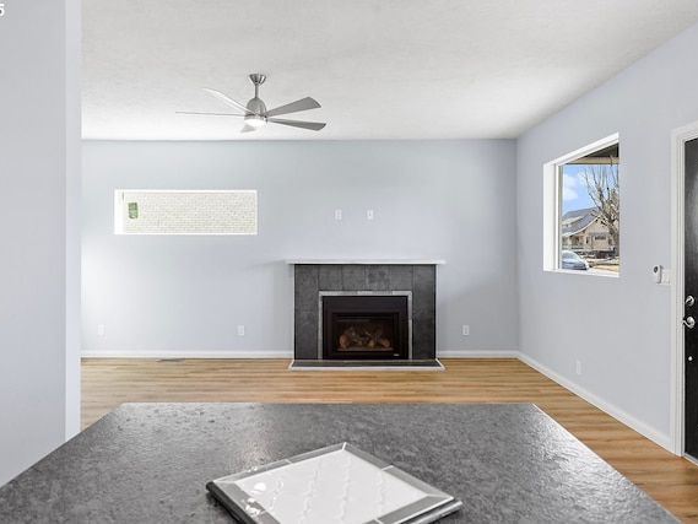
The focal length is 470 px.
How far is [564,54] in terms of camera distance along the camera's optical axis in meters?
3.18

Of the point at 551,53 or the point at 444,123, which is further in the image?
the point at 444,123

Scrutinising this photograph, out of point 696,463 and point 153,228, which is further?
point 153,228

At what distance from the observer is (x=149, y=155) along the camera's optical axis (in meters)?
5.54

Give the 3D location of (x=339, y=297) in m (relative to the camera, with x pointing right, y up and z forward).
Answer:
(-0.12, -0.41, 5.52)

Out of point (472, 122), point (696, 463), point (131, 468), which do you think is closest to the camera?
point (131, 468)

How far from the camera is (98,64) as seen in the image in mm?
3321

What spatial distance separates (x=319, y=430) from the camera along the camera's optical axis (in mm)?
962

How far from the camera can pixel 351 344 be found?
18.2ft

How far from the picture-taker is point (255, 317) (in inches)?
220

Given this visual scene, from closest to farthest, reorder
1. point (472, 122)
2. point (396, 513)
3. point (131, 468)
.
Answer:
point (396, 513) → point (131, 468) → point (472, 122)

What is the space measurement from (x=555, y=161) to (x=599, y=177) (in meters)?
0.61

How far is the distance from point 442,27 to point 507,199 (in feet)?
10.5

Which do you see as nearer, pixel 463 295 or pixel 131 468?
pixel 131 468

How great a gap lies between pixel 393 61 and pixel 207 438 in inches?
117

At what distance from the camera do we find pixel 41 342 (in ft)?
6.30

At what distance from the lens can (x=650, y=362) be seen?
319 cm

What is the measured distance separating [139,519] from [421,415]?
0.63 metres

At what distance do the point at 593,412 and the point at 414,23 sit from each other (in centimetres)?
311

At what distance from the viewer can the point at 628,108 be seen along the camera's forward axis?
135 inches

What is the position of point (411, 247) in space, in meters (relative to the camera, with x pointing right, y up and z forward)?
(0.74, 0.17, 5.64)

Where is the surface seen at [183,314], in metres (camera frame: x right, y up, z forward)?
(-1.96, -0.62, 5.58)

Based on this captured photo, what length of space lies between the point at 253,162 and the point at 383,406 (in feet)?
15.9
